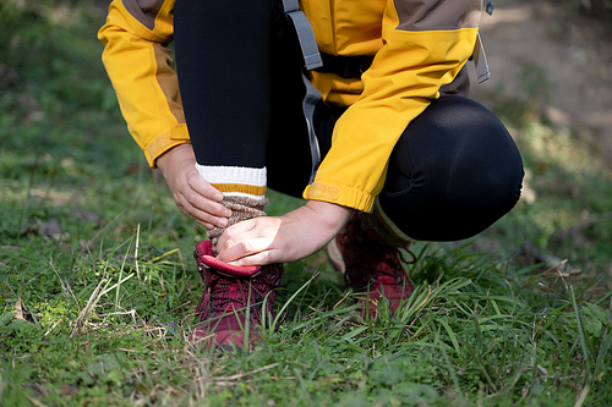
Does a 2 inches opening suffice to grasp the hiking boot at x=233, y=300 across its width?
no
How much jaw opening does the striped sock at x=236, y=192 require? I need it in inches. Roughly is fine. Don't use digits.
three inches
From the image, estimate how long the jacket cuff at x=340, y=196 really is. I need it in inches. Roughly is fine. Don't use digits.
four inches
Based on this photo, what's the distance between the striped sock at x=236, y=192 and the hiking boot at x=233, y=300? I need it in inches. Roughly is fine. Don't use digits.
six inches
